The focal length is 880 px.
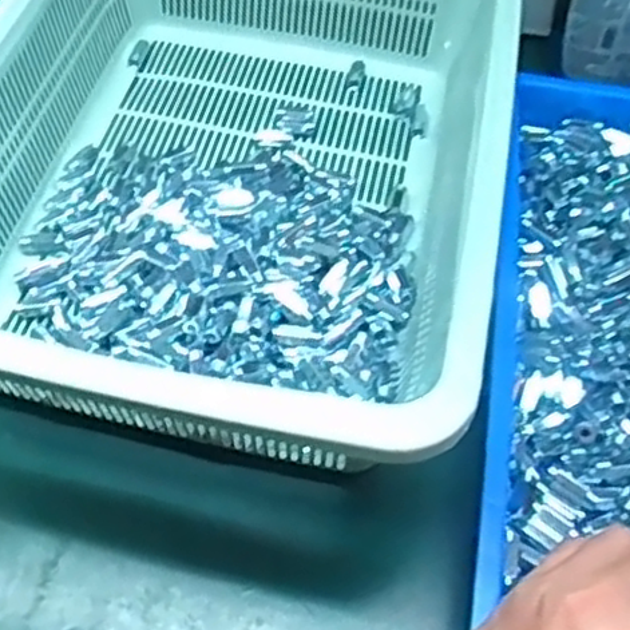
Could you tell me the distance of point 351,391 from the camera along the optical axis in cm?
49.4

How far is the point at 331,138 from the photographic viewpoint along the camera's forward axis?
640 millimetres

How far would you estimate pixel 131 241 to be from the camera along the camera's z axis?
0.541 m

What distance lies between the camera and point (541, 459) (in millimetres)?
493

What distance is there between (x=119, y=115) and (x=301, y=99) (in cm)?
13.8

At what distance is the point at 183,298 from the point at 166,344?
2.8cm

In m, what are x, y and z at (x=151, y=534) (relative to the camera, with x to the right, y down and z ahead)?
(-0.086, 0.114, 0.468)

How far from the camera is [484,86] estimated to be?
0.521 m

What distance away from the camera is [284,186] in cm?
58.7

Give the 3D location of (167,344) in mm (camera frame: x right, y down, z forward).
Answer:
(-83, 16, 493)

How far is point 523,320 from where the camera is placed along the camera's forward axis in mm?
531

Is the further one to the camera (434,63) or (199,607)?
(434,63)

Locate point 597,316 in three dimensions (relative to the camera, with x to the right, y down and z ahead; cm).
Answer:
(15.9, 0.0, 51.7)

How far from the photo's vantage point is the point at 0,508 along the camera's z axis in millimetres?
474

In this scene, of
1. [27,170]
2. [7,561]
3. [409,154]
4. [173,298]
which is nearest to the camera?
[7,561]

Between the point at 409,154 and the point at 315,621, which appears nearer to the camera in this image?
the point at 315,621

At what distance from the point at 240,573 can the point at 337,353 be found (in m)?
0.127

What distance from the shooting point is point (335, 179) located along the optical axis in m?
0.602

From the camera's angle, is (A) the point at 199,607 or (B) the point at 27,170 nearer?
(A) the point at 199,607

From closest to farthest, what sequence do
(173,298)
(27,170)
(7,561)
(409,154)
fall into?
(7,561)
(173,298)
(27,170)
(409,154)

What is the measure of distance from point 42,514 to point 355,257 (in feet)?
0.760

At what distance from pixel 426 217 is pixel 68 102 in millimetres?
267

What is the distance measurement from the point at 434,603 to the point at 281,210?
24.2cm
